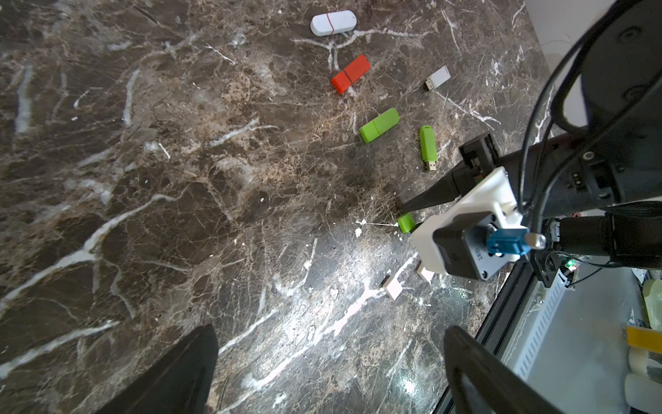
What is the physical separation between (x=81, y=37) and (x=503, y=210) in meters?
0.317

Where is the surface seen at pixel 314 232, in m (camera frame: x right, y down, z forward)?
(-0.012, 0.023, 0.226)

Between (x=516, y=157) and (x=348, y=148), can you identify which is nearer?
(x=516, y=157)

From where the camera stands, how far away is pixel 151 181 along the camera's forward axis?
17.2 centimetres

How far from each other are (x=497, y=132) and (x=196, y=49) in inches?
17.43

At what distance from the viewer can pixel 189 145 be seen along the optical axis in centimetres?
18.5

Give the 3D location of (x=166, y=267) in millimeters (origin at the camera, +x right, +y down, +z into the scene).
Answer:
(-119, 41, 171)

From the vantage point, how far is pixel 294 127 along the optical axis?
227mm

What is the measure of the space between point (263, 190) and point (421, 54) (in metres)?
0.288

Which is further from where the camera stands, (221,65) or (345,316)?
(345,316)

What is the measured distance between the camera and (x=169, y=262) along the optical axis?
0.172 meters

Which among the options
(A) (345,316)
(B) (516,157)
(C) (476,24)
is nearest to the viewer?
(B) (516,157)

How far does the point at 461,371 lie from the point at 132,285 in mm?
200

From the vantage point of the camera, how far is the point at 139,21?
0.178 metres

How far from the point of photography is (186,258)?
0.177 m

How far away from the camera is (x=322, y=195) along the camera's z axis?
9.22 inches

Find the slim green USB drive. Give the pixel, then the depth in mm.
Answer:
[428, 145], 298 mm

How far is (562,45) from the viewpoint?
20.19 inches
